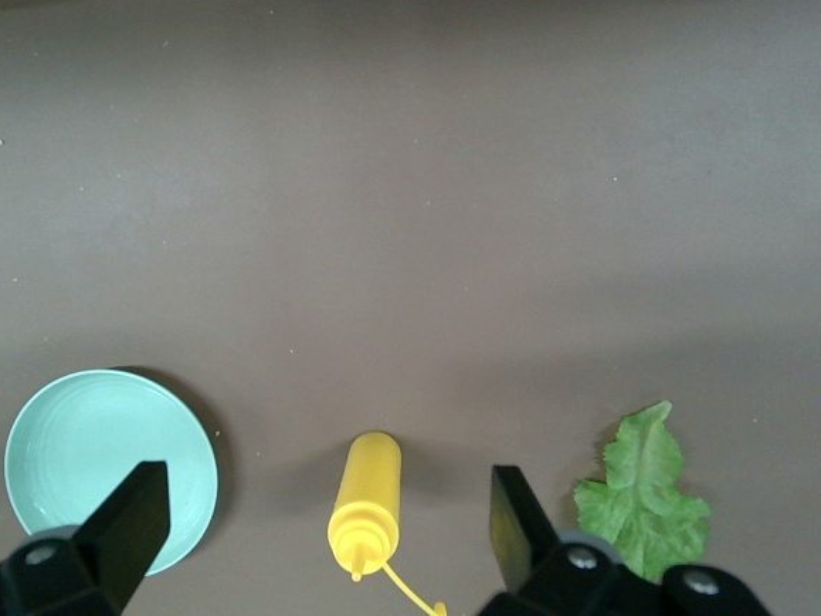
The gap from the gripper tips to the leaf at (x=655, y=524) is around 17.2 in.
